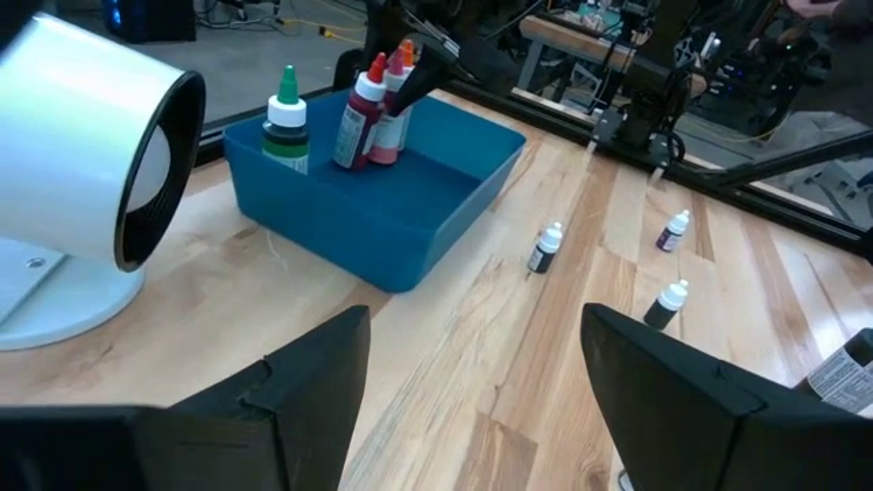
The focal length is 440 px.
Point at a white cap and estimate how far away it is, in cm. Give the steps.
Pixel: (674, 293)
Edge pixels: (664, 306), (688, 282)
Apparent size = sqrt((688 - 664)^2 + (306 - 282)^2) = 34 px
Actual size ≈ 2.7 cm
Distance = focal length * actual size / apparent size = 440 * 2.7 / 34 = 34.9 cm
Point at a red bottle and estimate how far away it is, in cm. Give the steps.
Pixel: (362, 113)
Edge pixels: (346, 168), (379, 53)
Apparent size = sqrt((379 - 346)^2 + (168 - 53)^2) = 120 px
Actual size ≈ 11.7 cm
Distance = focal length * actual size / apparent size = 440 * 11.7 / 120 = 42.9 cm
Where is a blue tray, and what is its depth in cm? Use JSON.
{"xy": [379, 218], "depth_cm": 29.8}
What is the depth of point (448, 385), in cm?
28.4
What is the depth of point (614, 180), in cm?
62.8
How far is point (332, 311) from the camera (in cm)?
30.8
